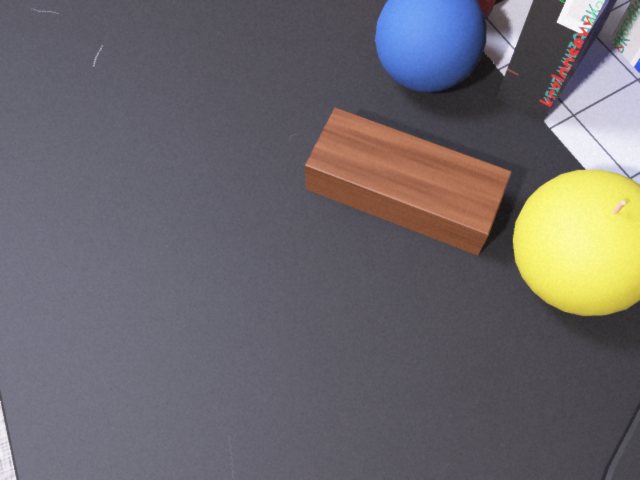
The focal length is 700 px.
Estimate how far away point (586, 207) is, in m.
0.338
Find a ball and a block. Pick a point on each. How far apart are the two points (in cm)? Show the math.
Ball: at (430, 42), depth ≈ 39.6 cm
Block: at (406, 180), depth ≈ 39.0 cm
Gap across the image ≈ 8.0 cm
Depth gap = 39.6 - 39.0 = 0.6 cm
Distance = √(gap across the image² + depth gap²) = √(8.0² + 0.6²) = 8.0 cm
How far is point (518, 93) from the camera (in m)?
0.431
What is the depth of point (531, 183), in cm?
42.2
